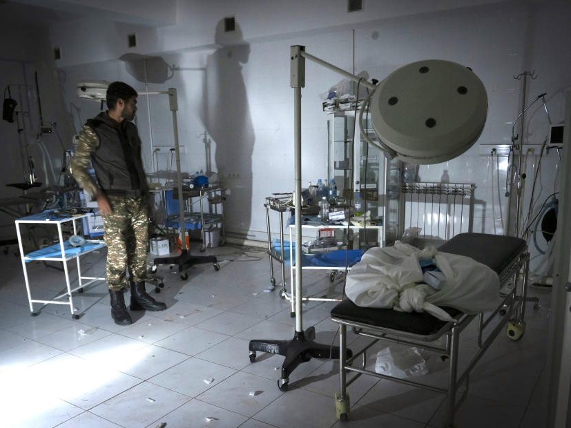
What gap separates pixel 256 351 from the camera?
298 centimetres

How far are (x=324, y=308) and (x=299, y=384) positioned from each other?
3.95ft

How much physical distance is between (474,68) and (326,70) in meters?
1.63

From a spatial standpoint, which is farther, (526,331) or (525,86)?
(525,86)

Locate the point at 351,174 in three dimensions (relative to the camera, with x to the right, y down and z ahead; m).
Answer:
(0.73, -0.43, 4.87)

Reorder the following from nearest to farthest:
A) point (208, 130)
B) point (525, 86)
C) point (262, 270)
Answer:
point (525, 86) → point (262, 270) → point (208, 130)

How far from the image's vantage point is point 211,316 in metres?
3.72

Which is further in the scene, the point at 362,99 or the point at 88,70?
the point at 88,70

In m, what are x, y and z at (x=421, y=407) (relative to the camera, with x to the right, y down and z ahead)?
(0.74, 1.05, 2.41)

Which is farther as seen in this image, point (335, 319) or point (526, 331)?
point (526, 331)

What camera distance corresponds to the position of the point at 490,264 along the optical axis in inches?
96.1

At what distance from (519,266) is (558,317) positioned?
3.01 feet

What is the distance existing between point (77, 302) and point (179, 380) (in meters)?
1.88

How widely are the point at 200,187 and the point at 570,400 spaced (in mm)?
4690

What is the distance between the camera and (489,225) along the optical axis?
453cm

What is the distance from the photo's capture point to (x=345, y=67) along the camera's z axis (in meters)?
5.05

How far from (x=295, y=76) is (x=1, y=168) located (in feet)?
21.4

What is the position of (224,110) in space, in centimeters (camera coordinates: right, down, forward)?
(-83, -141, 606)

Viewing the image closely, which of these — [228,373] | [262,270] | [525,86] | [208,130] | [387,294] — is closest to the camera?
[387,294]

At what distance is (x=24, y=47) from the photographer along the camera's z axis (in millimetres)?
7284

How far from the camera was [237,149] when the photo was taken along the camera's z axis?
6.07m

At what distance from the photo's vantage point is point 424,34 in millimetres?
4558

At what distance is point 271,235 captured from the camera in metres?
5.85
